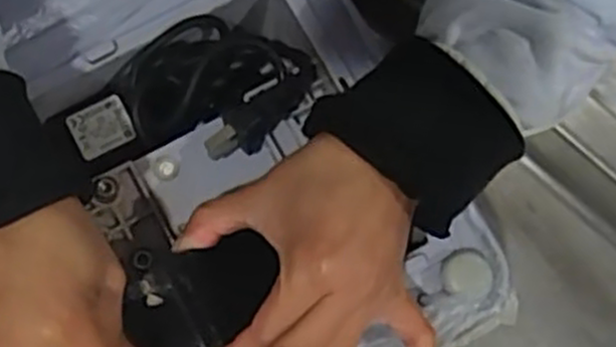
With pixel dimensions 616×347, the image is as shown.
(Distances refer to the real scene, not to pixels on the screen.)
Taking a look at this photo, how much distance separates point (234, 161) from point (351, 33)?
88mm

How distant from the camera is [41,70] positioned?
38.3cm

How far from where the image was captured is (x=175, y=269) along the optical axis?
337 mm

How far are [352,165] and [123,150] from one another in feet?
0.413

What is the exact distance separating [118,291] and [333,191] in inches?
3.93

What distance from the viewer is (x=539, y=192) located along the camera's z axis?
531 mm

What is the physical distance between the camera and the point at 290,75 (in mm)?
402

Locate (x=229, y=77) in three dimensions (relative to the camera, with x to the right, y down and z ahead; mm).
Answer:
(-42, -50, 410)

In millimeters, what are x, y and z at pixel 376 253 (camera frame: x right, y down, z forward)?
(28, 34, 331)

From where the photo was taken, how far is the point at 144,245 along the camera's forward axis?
1.244 feet

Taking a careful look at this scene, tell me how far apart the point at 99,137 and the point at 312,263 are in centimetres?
14.6

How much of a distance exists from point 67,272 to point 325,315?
10.7cm

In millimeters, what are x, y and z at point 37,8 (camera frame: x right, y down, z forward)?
(-139, -85, 389)

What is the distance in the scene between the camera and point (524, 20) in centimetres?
34.0

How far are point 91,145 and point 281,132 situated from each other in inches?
3.91

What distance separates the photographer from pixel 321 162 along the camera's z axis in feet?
1.113

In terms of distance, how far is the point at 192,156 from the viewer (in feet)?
1.304

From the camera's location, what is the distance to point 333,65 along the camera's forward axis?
0.404 m
